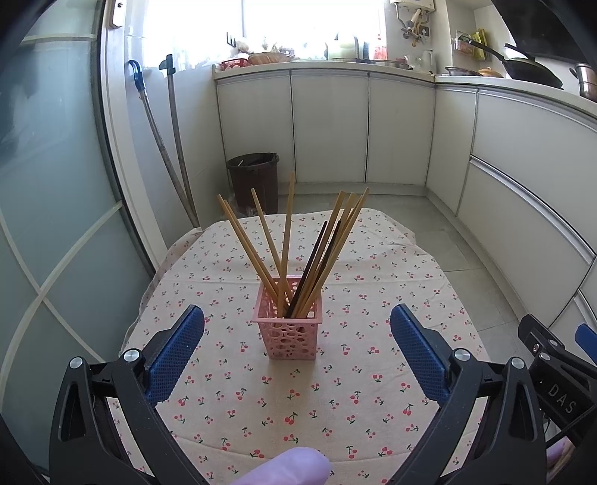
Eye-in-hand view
Input: What's farther from the viewpoint: the table at (373, 429) or the dark bin at (253, 178)?
Output: the dark bin
Input: Does the pink basket at (286, 328) appear deeper in the image than point (366, 181)? Yes or no?
Output: no
Input: Order point (366, 332) and point (160, 119) by distance to the camera: which is closest?
Output: point (366, 332)
Input: Relative to the camera, is point (334, 325) farther off than point (385, 163)? Yes or no?
Output: no
